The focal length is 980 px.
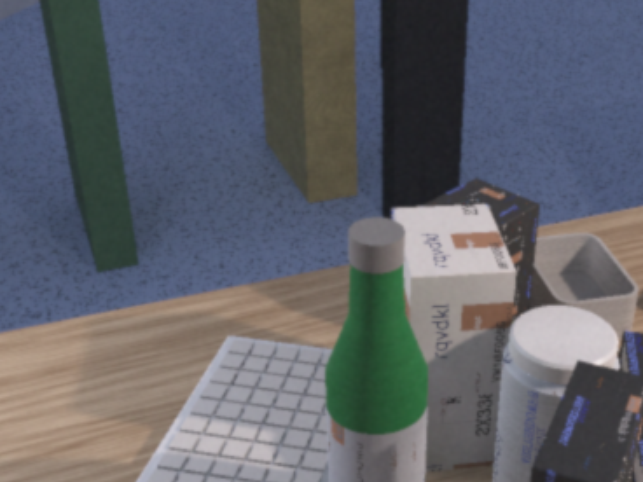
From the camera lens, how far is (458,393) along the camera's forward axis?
65.1cm

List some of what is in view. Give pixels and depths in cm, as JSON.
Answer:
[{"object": "bottle", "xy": [376, 411], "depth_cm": 54.3}, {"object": "box", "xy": [458, 325], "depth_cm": 62.2}]

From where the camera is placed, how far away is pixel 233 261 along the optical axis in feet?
7.45

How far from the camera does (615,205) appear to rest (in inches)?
96.80

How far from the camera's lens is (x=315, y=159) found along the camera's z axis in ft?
8.01

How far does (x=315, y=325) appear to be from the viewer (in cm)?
84.7

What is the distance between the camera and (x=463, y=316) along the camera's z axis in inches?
24.36

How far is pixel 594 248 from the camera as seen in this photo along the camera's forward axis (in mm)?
879
